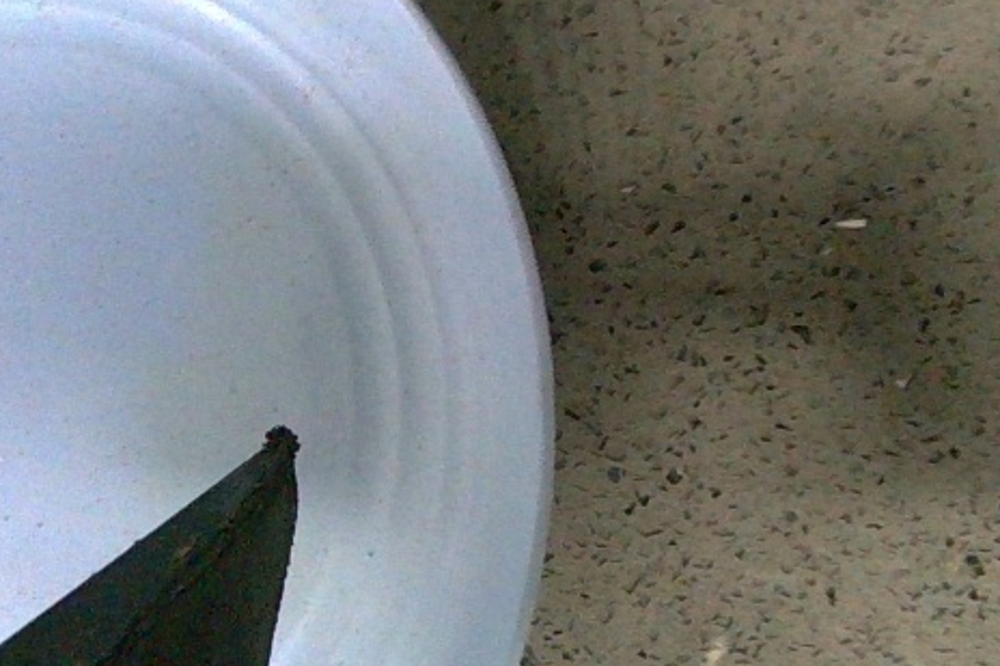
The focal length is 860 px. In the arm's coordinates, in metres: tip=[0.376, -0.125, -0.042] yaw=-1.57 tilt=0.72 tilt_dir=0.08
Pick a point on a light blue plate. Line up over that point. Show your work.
Light blue plate: pixel (141, 246)
Where the gripper would land: (633, 462)
Gap right in the image ≈ -0.089 m
Gap up in the image ≈ 0.037 m
Image right, in the arm's axes = (cos(yaw), sin(yaw)) = (cos(-1.57), sin(-1.57)) = (0.001, -1.000)
Image up, in the arm's axes = (-sin(yaw), cos(yaw)) = (1.000, 0.001)
Move = gap right × image right + gap up × image up = -0.089 × (0.001, -1.000) + 0.037 × (1.000, 0.001) = (0.037, 0.089) m
Goal = tip + move = (0.376, -0.125) + (0.037, 0.089) = (0.413, -0.036) m
Length of the move = √(0.037² + 0.089²) = 0.096 m
Lined up to begin with (within 0.02 m)? 0.096 ≥ 0.02, so no
